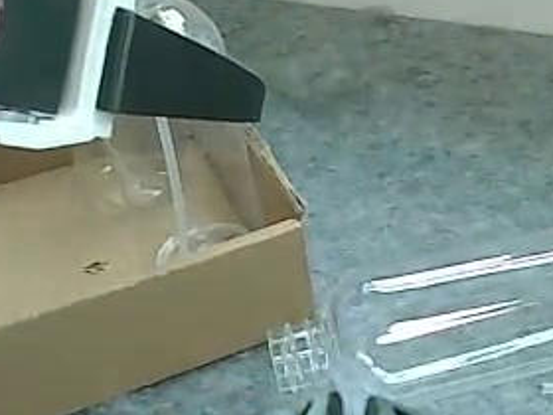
whether the surface at x=313, y=329 is farther from the viewer than the surface at x=18, y=166
Format: JSON

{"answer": false}

The surface at x=492, y=384 or the surface at x=190, y=222: which one is nearer the camera? Format: JSON

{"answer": "surface at x=492, y=384"}

Give me the depth of the uncapped bottle near x=506, y=307. [cm] Format: JSON

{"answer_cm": 28.1}

